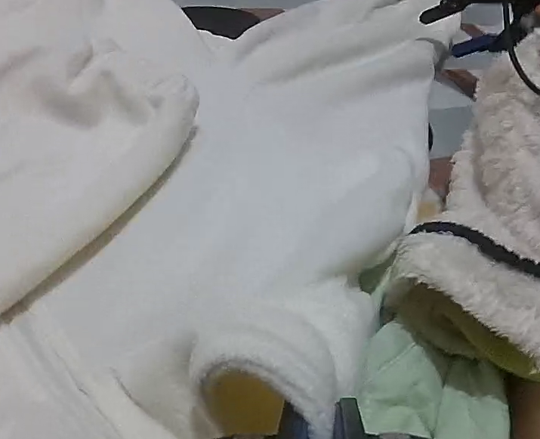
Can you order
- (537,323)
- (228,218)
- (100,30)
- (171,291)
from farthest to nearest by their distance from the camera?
1. (100,30)
2. (228,218)
3. (171,291)
4. (537,323)

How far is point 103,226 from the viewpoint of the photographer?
274 mm

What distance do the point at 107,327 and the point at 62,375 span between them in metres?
0.031

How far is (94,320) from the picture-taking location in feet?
0.770

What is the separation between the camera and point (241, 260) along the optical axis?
0.277m

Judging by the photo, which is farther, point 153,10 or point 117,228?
point 153,10

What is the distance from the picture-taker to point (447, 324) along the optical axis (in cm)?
24.2

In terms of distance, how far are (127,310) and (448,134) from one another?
35.3 centimetres

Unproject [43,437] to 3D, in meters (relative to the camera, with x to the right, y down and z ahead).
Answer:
(-0.085, 0.078, 0.186)

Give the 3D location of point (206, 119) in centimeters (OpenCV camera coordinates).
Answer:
(-4.2, -6.6, 36.9)

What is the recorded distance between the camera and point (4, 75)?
0.348 m

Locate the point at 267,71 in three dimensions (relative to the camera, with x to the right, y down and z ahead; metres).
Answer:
(-0.003, -0.119, 0.445)

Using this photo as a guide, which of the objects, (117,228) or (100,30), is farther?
(100,30)

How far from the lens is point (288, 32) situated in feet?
1.689

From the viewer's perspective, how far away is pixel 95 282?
0.819ft

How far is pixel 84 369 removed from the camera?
21.5 cm

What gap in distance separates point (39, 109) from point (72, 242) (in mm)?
119

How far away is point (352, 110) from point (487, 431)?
0.961ft

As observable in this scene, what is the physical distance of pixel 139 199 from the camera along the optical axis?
0.295 m

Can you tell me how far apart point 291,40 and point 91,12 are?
0.589 feet

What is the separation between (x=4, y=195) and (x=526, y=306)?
25.6 cm

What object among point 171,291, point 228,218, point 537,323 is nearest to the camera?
point 537,323

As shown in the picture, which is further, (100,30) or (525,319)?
(100,30)
